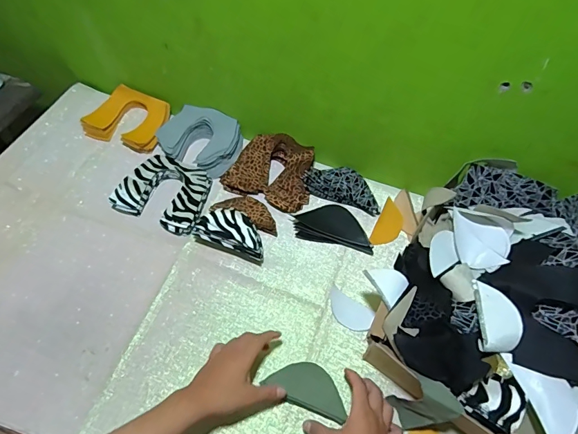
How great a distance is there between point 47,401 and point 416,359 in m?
0.498

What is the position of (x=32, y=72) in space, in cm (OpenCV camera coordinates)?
(-57.1, -32.3, 88.0)

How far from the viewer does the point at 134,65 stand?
2.569 ft

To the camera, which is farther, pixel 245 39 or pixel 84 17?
pixel 84 17

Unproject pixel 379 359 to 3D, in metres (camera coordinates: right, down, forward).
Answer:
(0.128, 0.201, 0.555)

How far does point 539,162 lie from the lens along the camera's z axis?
1.882 ft

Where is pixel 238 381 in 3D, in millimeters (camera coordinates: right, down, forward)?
(-62, 205, 491)

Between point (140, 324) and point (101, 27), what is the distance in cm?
54.2

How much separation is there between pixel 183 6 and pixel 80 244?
1.398 feet

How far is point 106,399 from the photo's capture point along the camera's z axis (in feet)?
1.814

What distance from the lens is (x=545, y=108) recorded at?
0.522m

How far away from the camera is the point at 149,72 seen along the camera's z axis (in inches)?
30.45

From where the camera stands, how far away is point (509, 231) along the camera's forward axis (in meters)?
0.561

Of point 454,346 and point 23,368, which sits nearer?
point 454,346

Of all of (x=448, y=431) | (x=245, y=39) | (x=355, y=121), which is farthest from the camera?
(x=355, y=121)

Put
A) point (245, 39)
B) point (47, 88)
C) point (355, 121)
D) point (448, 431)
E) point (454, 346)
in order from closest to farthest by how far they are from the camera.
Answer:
point (454, 346) → point (448, 431) → point (245, 39) → point (355, 121) → point (47, 88)

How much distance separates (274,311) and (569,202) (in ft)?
1.583

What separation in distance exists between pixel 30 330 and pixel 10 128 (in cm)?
48.9

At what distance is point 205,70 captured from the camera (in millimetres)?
704

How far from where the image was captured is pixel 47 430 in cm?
52.3

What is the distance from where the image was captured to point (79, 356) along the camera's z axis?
0.579m

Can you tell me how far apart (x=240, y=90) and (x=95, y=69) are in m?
0.344

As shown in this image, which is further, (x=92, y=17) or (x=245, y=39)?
(x=92, y=17)
